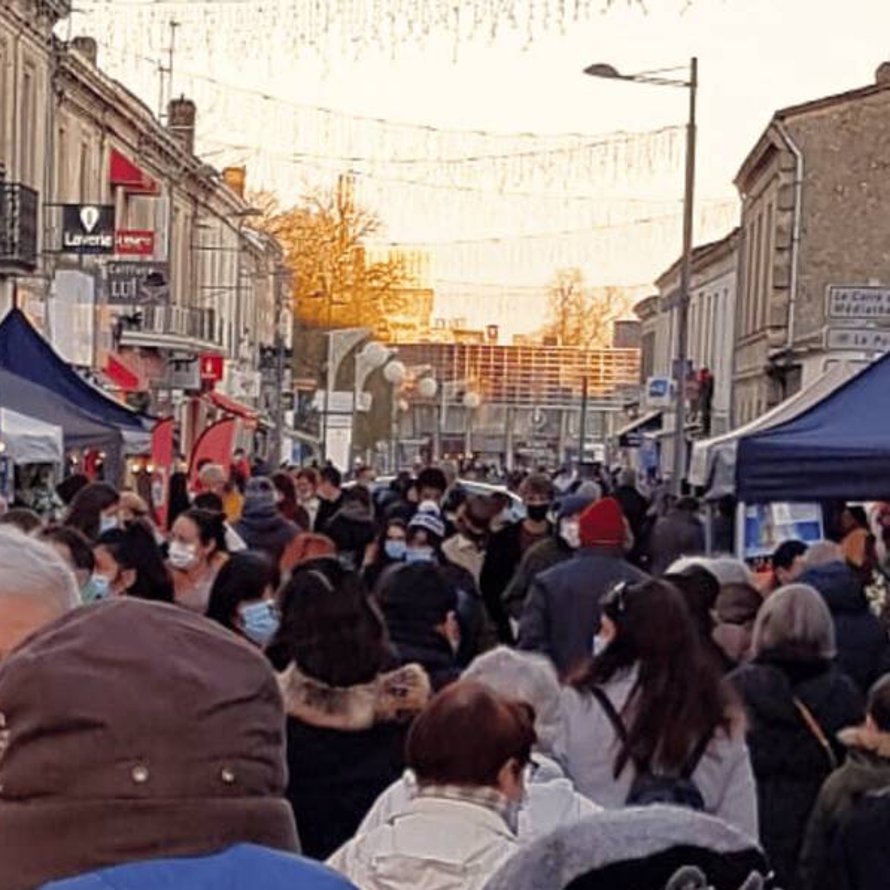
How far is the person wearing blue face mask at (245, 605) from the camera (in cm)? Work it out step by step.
Edge pixels: (254, 551), (254, 644)
Physical size ≈ 36.0 cm
Size in the image = 644 - 551 = 93 px
Focal length ≈ 2470 px
Distance from the camera = focal length × physical size / size in the image = 2470 × 36.0 / 93 = 956.1 cm
